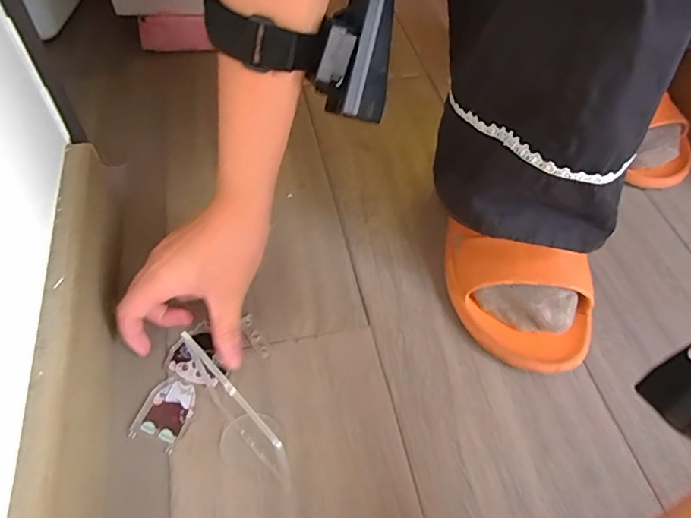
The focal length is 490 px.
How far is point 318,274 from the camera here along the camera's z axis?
39.3cm

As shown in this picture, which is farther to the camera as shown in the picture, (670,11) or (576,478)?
(576,478)

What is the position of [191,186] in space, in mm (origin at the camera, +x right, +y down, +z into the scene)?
(-136, -64, 436)

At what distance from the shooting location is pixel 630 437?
0.335 meters

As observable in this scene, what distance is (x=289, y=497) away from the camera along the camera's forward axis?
0.299 meters

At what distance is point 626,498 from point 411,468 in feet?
0.447

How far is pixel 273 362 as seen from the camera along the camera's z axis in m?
0.348

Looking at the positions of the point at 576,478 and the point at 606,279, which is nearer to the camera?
the point at 576,478

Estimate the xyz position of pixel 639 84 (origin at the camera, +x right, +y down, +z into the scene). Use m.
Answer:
(0.141, -0.084, 0.236)

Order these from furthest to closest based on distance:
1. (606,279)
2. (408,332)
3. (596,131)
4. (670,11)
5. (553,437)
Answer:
(606,279)
(408,332)
(553,437)
(596,131)
(670,11)

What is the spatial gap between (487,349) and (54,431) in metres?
0.277

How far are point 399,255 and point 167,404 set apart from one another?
209 mm

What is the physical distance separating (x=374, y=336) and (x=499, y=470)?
121mm

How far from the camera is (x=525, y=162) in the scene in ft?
0.929

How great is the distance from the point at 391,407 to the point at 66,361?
0.657 feet

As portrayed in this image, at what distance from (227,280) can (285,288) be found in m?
0.071

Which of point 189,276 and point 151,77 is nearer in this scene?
point 189,276

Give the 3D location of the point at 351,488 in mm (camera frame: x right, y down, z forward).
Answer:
(4, 141, 301)

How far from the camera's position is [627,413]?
34.5cm

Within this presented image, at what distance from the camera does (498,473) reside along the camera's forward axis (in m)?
0.311

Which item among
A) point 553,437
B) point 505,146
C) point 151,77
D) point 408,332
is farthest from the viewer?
point 151,77

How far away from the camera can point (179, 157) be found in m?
0.459

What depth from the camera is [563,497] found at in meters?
0.305
